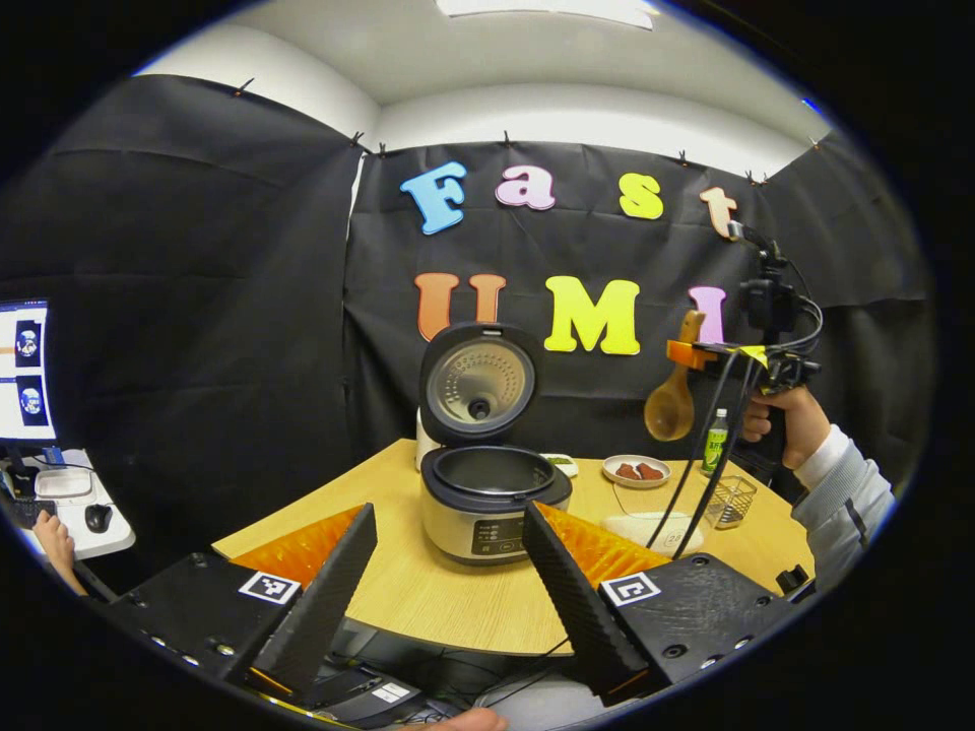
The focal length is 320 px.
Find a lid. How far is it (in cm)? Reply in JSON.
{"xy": [479, 356], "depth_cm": 51.7}
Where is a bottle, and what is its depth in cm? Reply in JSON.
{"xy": [719, 429], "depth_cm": 65.5}
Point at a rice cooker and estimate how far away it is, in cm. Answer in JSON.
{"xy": [489, 475], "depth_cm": 50.6}
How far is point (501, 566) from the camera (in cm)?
39.1
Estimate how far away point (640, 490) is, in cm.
64.2
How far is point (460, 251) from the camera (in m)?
1.101
